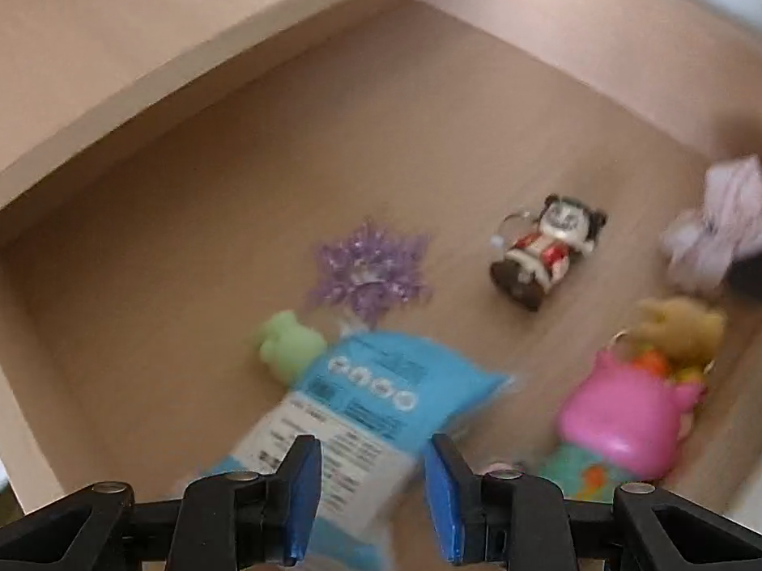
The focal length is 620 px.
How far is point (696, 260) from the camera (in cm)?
27.5
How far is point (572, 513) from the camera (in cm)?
9.3
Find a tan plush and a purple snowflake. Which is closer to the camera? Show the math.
Tan plush: pixel (695, 347), depth ≈ 23.6 cm
Purple snowflake: pixel (371, 274), depth ≈ 30.4 cm
Comparison: 23.6 < 30.4
Closer: tan plush
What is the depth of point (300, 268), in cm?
30.9
